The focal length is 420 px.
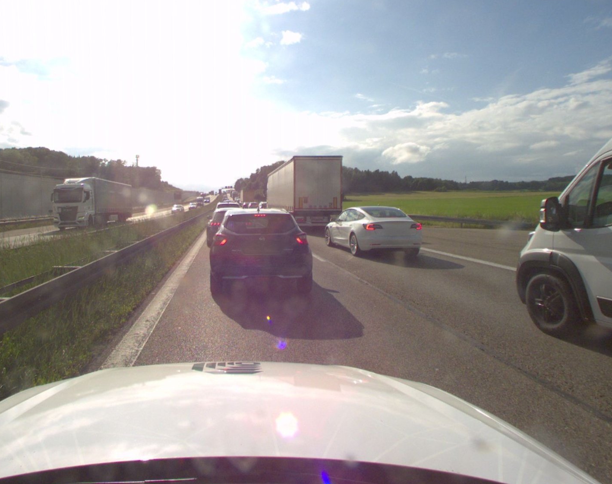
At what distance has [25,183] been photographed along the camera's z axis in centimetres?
4522

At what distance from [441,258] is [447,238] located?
6.74 metres

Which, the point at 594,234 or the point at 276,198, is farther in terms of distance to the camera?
the point at 276,198

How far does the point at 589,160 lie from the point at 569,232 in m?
0.77

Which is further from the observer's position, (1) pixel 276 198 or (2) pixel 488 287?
(1) pixel 276 198

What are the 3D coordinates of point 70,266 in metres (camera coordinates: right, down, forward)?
(-3.43, 0.37, 5.59)

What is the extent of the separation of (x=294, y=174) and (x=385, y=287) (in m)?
14.5

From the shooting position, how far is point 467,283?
865 cm

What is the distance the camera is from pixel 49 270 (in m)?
4.71

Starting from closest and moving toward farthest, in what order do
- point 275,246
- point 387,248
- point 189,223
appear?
point 275,246
point 387,248
point 189,223

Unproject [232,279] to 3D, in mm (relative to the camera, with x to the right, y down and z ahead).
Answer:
(-1238, 609, 6757)

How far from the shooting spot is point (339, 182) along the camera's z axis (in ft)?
74.3

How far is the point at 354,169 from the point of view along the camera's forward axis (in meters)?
22.7

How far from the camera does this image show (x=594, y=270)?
16.2ft

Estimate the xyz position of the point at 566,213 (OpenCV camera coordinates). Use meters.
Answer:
(2.76, -0.35, 5.30)

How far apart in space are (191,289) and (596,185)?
576cm

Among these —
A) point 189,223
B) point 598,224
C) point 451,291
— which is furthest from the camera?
point 189,223

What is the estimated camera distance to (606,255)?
15.7ft

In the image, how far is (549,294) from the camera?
5.53m

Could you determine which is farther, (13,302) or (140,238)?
(140,238)

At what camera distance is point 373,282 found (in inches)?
336

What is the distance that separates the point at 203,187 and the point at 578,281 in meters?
4.84

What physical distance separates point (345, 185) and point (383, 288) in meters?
15.0
